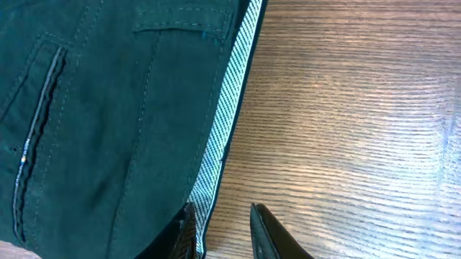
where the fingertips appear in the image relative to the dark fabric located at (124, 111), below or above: Below
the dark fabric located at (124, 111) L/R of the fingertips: Left
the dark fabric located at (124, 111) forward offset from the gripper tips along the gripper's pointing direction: 2.8cm
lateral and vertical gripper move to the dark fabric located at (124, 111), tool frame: 4.7cm left and 3.4cm up
